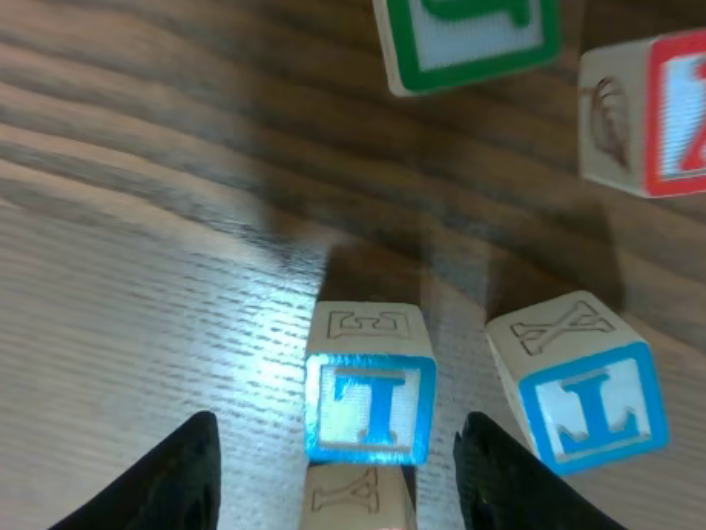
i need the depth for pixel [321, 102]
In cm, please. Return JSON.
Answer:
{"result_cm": 12.5}
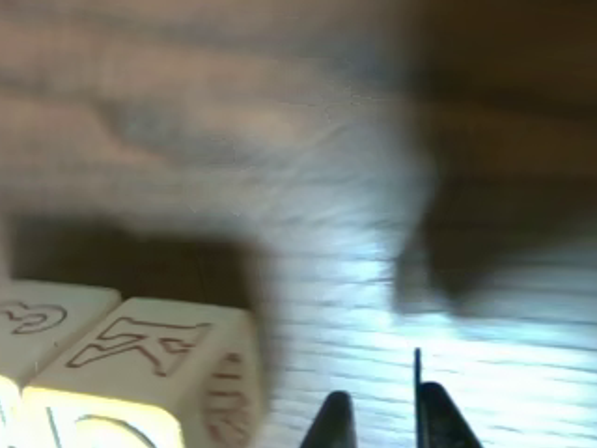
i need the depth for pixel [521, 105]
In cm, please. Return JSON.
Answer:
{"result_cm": 8.9}
